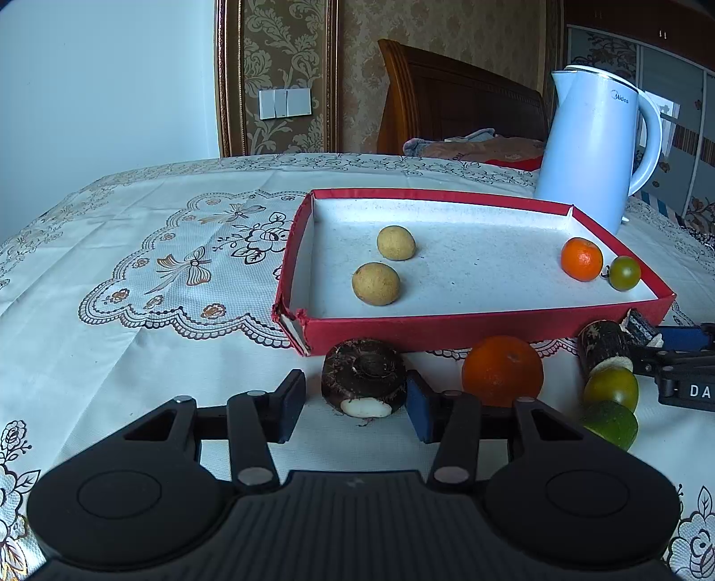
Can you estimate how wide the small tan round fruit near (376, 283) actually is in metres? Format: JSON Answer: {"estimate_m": 0.031}
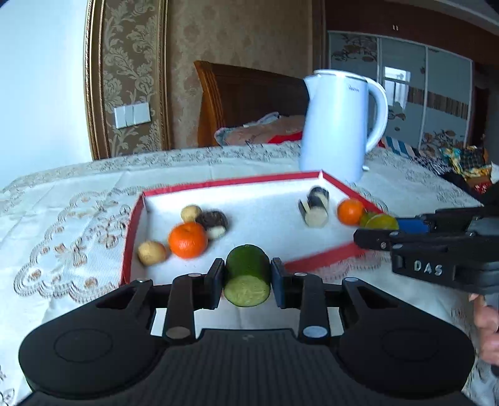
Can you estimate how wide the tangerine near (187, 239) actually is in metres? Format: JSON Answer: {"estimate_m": 0.043}
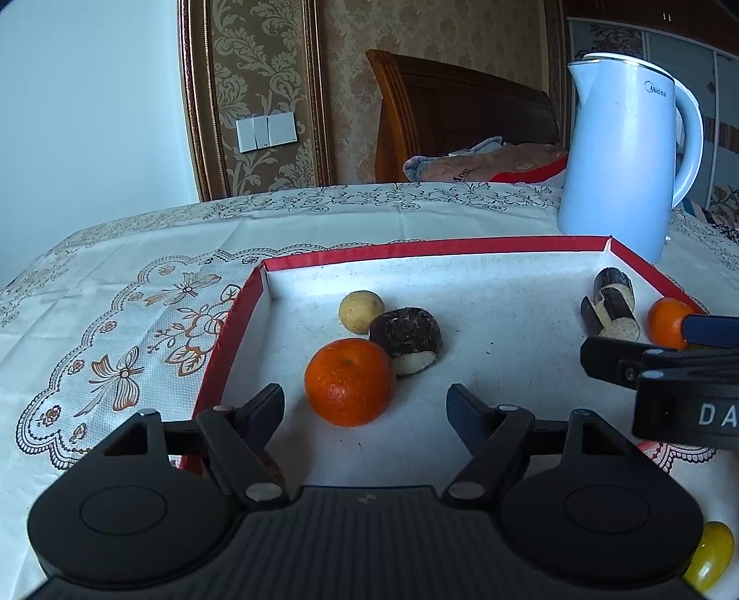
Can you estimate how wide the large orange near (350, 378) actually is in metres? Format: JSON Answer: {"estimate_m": 0.042}
